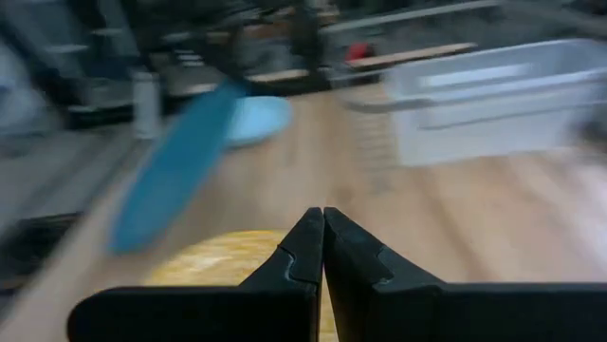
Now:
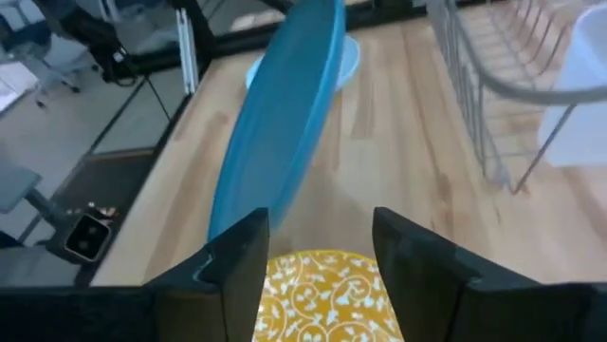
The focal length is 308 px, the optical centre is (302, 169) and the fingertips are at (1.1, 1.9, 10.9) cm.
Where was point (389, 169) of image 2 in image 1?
[306, 185]
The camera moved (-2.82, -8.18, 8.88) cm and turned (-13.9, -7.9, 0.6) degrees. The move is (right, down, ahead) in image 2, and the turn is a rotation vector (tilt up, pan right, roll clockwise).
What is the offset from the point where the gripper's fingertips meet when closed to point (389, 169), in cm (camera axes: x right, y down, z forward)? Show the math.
In image 1: (306, 185)
Lens distortion: small
Without the rotation = (306, 185) rotated by (13.9, 7.9, -0.6) degrees = (349, 109)
Parallax in y = 109 - 169 = -60 px
Pixels from centre = 109 - 169 = -60 px
Depth = (focal length * move down - pixels from centre * move ahead) / parallax = (308 * (-8.18) - (-60) * 8.88) / (-60) = (-2519.44 - (-532.8)) / (-60) = -1986.64 / (-60) = 33.1 cm
Right of the camera = (x - centre x) * depth / focal length = (389 - 302) * 33.1 / 308 = 9.3 cm
Down from the camera = (y - centre y) * depth / focal length = (169 - 169) * 33.1 / 308 = 0.0 cm
From the fingertips = (right, down, depth) - fingertips = (9.3, 0.0, 33.1) - (1.1, 1.9, 10.9) = (8.2, -1.9, 22.2) cm
Between the fingers? no
